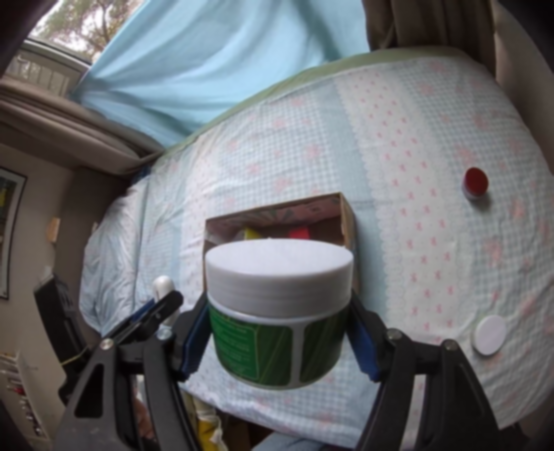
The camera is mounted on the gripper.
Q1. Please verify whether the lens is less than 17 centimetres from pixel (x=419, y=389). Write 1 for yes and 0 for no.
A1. 0

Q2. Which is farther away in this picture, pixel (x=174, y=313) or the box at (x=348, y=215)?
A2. Comparing the box at (x=348, y=215) and pixel (x=174, y=313), the more distant object is the box at (x=348, y=215).

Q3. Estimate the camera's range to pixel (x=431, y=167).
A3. Pixel (x=431, y=167) is at a depth of 32.3 centimetres.

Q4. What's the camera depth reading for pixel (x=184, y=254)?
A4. From the lens, pixel (x=184, y=254) is about 65.7 centimetres away.

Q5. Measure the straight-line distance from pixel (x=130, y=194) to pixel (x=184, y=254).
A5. The actual distance between pixel (x=130, y=194) and pixel (x=184, y=254) is close to 61.4 centimetres.

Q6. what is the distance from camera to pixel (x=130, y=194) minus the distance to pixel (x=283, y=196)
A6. Taking pixel (x=283, y=196) as the reference, pixel (x=130, y=194) is farther away by 42.5 centimetres.

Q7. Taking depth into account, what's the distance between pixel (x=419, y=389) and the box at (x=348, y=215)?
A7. Pixel (x=419, y=389) and the box at (x=348, y=215) are 36.0 centimetres apart.

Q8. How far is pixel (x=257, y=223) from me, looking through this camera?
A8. From where the picture was taken, pixel (x=257, y=223) is about 47.8 centimetres away.

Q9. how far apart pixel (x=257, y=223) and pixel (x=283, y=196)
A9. The actual distance between pixel (x=257, y=223) and pixel (x=283, y=196) is close to 9.0 centimetres.

